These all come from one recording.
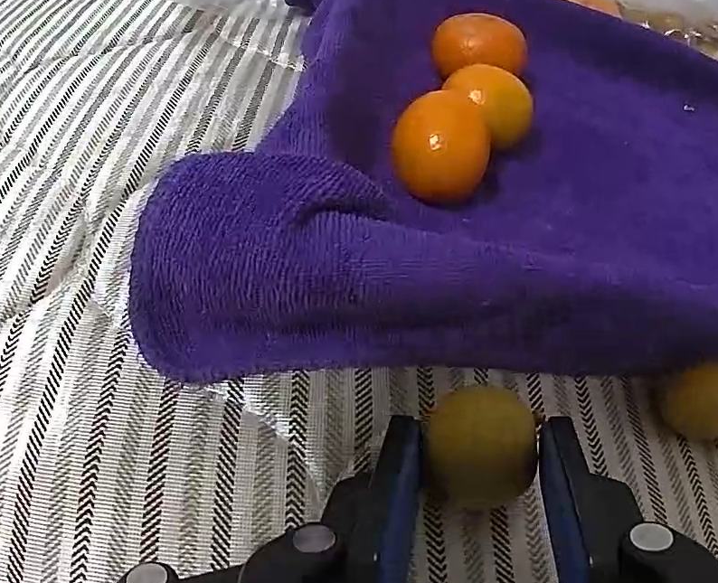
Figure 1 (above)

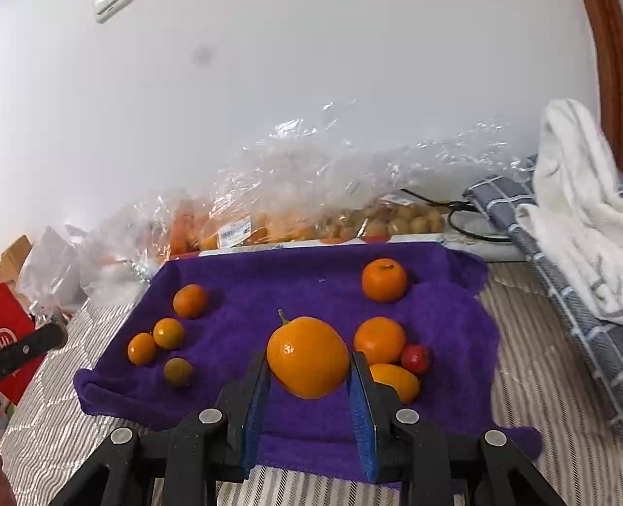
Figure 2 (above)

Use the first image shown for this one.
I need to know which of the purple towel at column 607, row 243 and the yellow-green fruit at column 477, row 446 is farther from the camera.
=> The purple towel is farther.
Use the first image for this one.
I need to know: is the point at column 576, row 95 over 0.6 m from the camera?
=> no
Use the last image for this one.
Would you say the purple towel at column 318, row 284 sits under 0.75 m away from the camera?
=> yes
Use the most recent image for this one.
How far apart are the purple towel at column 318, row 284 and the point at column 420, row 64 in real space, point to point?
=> ~0.331 m
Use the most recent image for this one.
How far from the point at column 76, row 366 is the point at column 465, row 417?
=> My estimate is 0.442 m.
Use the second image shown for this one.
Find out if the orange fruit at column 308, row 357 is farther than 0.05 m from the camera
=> yes
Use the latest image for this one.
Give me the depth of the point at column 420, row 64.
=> About 0.332 m.
